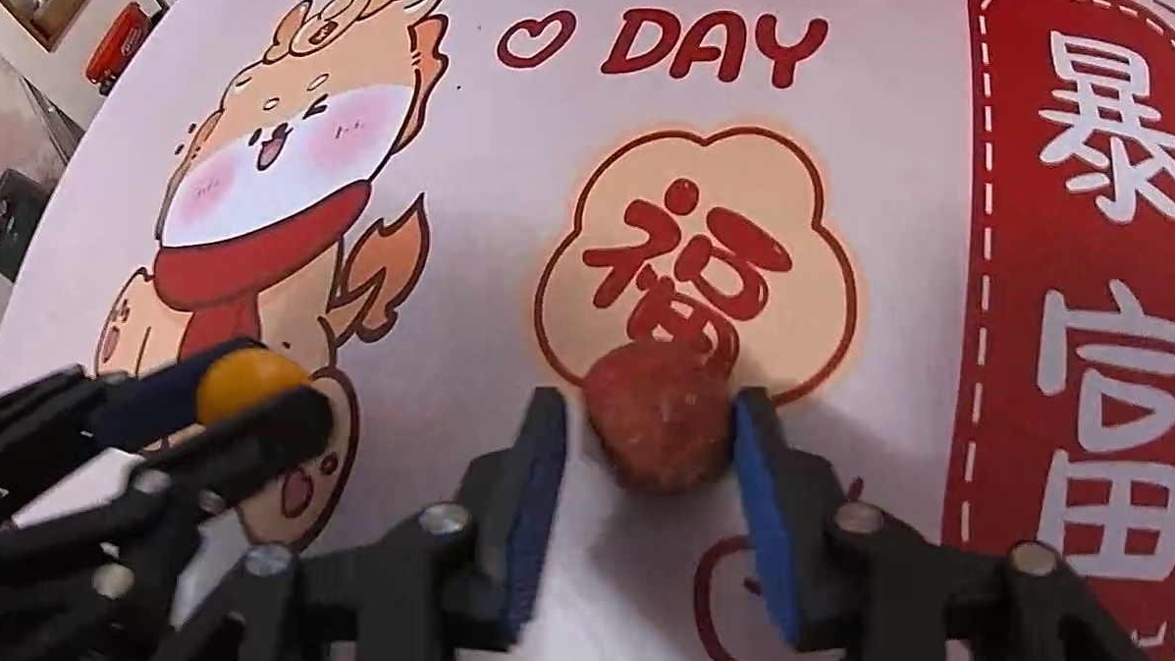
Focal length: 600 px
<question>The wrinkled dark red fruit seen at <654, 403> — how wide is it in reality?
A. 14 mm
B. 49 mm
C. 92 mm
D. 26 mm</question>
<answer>D.</answer>
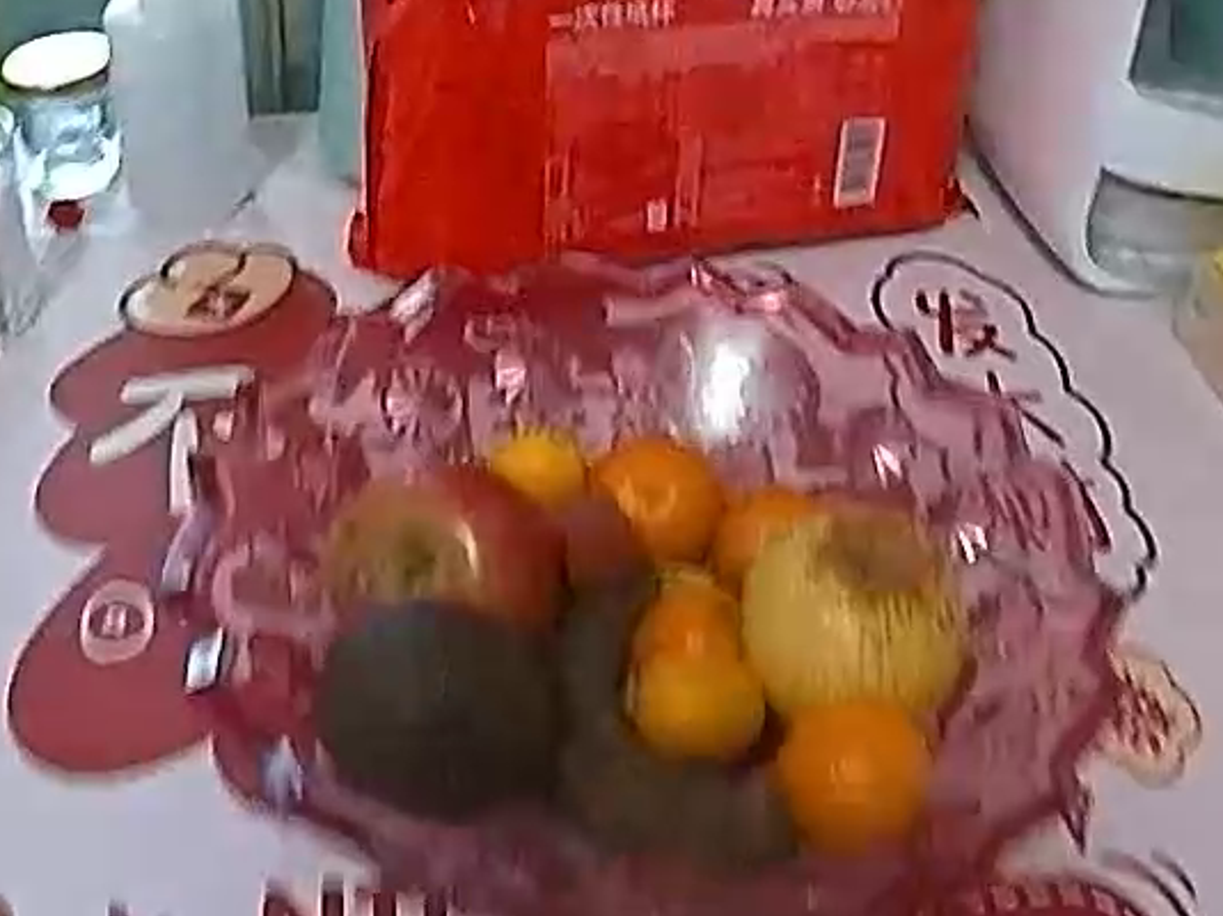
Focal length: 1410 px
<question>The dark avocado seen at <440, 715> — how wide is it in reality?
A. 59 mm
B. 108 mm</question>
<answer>A.</answer>
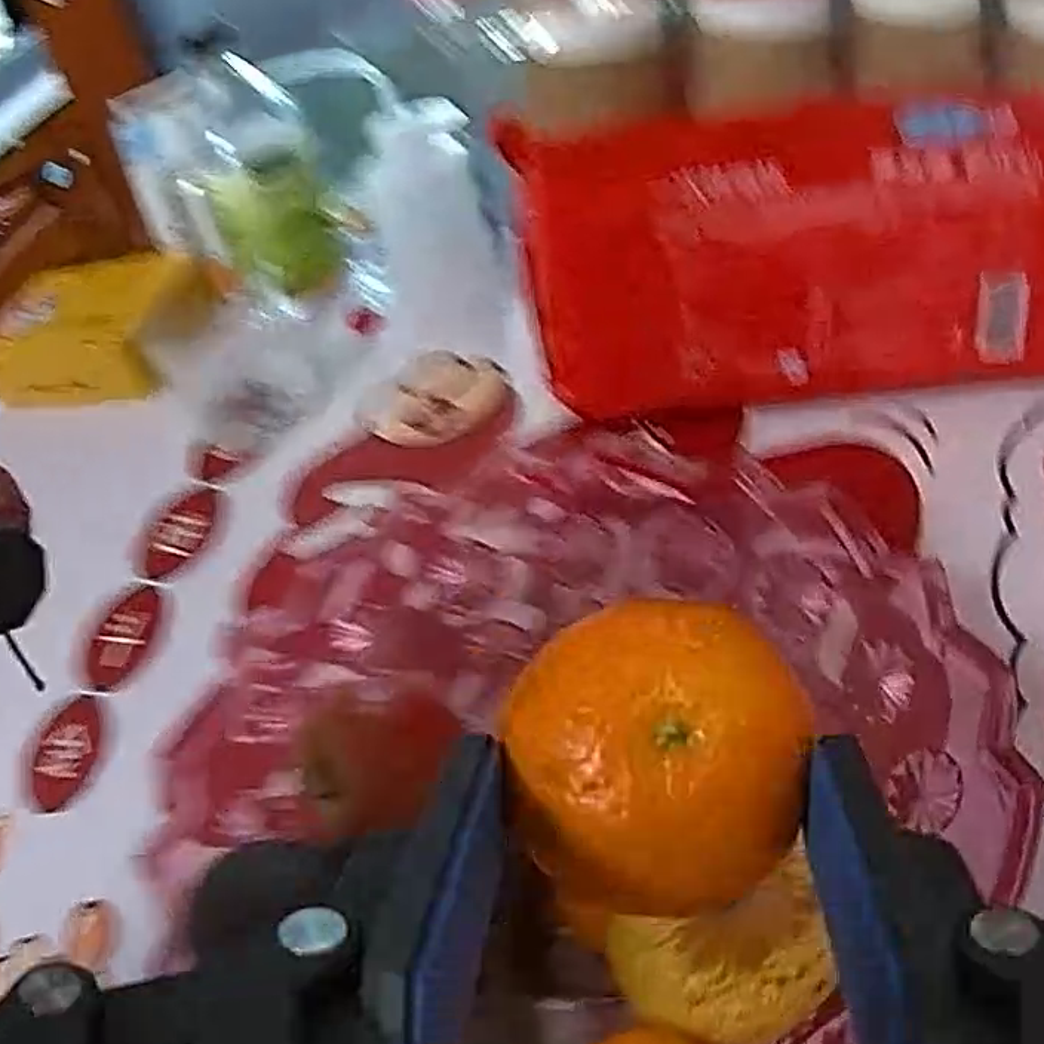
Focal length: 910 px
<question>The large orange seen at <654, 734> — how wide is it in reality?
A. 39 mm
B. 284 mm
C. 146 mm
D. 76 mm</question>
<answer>A.</answer>
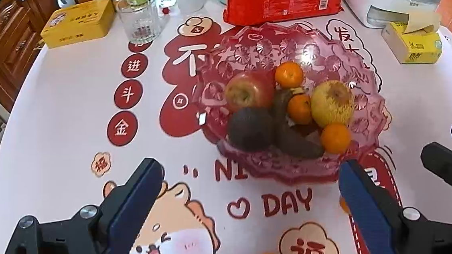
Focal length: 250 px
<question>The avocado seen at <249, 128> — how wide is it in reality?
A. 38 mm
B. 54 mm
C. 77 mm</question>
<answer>B.</answer>
